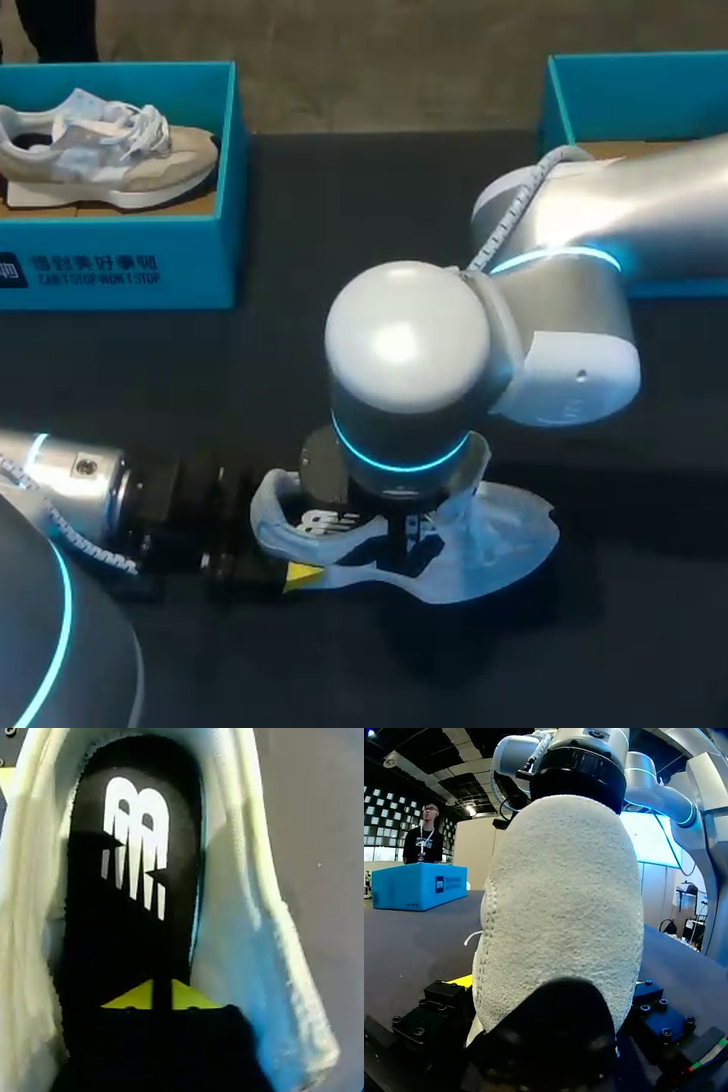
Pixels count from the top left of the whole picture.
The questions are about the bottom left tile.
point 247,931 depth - 75 millimeters
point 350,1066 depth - 241 millimeters
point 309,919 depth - 186 millimeters
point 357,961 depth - 213 millimeters
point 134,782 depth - 102 millimeters
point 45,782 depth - 59 millimeters
